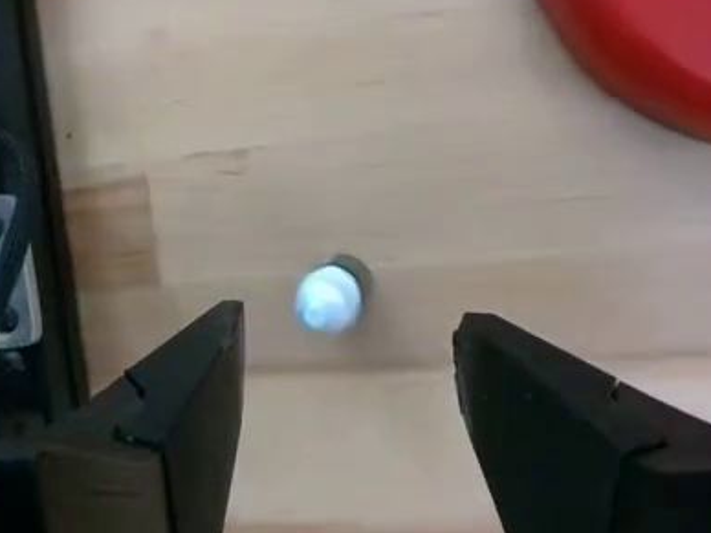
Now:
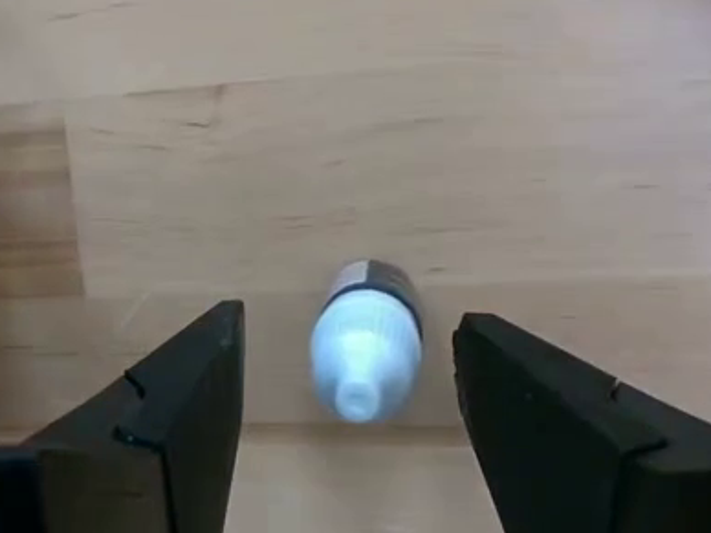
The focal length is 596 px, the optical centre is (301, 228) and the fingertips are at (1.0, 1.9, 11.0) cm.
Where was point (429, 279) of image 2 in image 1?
[379, 264]
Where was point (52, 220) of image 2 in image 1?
[138, 236]
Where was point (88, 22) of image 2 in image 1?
[162, 112]
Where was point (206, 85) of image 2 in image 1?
[235, 148]
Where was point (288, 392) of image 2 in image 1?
[290, 340]
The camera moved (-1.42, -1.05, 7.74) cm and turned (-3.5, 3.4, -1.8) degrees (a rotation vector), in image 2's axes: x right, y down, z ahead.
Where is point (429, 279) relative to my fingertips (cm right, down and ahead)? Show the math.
Same point in image 1: (379, 264)
Lens distortion: small
Corrected for the turn = (379, 264) rotated by (3.5, -3.4, 1.8) degrees = (343, 229)
Parallax in x = 343 - 429 = -86 px
Pixels from centre = 343 - 301 = 42 px
Depth = (focal length × move right - pixels from centre × move ahead) / parallax = (596 × (-1.42) - 42 × 7.74) / (-86) = (-846.32 - 325.08) / (-86) = -1171.4 / (-86) = 13.6 cm
Right of the camera = (x - centre x) × depth / focal length = (429 - 301) × 13.6 / 596 = 2.9 cm
Down from the camera = (y - centre y) × depth / focal length = (279 - 228) × 13.6 / 596 = 1.2 cm
From the fingertips = (right, down, depth) - fingertips = (2.9, 1.2, 13.6) - (1.0, 1.9, 11.0) = (1.9, -0.7, 2.6) cm
Between the fingers? no
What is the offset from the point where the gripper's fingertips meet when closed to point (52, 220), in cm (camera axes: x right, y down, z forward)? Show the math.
Same point in image 1: (138, 236)
Lens distortion: small
Corrected for the turn = (138, 236) rotated by (3.5, -3.4, 1.8) degrees = (99, 194)
Parallax in x = 99 - 52 = 47 px
Pixels from centre = 99 - 301 = -202 px
Depth = (focal length × move right - pixels from centre × move ahead) / parallax = (596 × (-1.42) - (-202) × 7.74) / 47 = (-846.32 - (-1563.48)) / 47 = 717.16 / 47 = 15.3 cm
Right of the camera = (x - centre x) × depth / focal length = (52 - 301) × 15.3 / 596 = -6.4 cm
Down from the camera = (y - centre y) × depth / focal length = (220 - 228) × 15.3 / 596 = -0.2 cm
From the fingertips = (right, down, depth) - fingertips = (-6.4, -0.2, 15.3) - (1.0, 1.9, 11.0) = (-7.4, -2.1, 4.3) cm
Between the fingers? no
